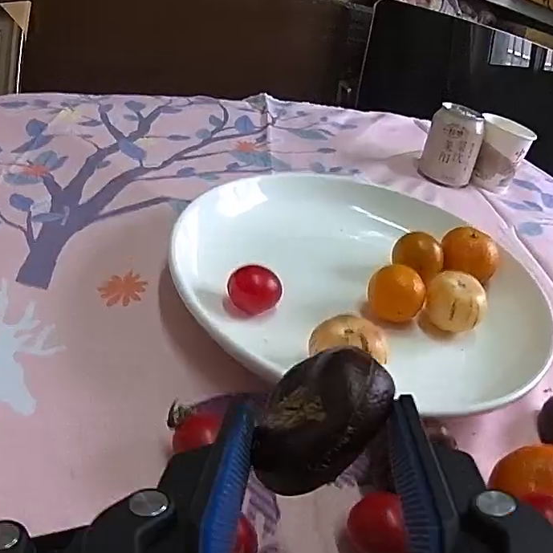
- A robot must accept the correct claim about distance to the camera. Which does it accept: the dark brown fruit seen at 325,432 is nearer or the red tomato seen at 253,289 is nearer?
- the dark brown fruit is nearer
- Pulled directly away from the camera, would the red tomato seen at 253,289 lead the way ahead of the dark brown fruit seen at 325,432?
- yes
